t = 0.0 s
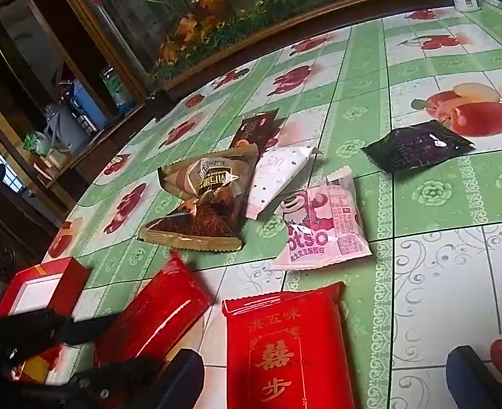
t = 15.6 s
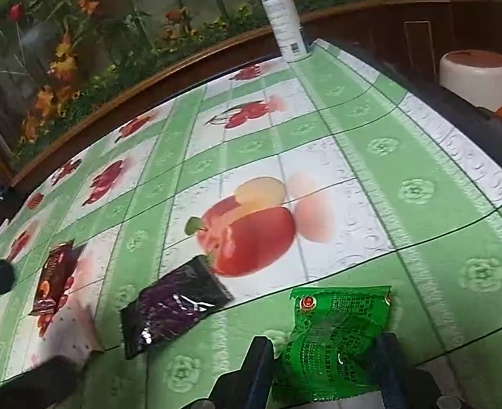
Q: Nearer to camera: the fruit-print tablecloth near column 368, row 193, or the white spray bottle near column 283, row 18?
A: fruit-print tablecloth
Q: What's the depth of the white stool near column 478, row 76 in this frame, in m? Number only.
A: 0.775
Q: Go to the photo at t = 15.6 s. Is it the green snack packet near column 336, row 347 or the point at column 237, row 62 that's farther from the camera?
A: point at column 237, row 62
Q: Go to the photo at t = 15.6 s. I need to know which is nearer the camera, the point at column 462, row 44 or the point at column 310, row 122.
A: point at column 310, row 122
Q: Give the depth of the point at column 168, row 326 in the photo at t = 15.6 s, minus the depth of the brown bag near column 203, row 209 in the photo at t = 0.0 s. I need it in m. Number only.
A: -0.057
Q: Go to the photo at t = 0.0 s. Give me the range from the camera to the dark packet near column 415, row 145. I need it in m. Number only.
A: 0.171
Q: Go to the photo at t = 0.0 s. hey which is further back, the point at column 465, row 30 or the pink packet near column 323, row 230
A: point at column 465, row 30
